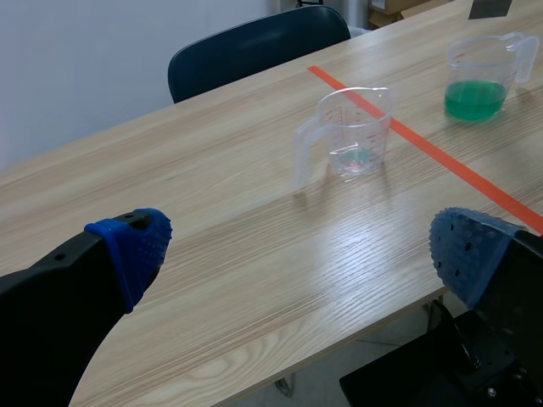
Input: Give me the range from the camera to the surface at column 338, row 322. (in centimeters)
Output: 30.6
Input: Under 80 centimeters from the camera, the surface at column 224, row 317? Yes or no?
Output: Yes.
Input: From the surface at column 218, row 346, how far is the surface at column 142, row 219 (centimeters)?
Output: 25.1
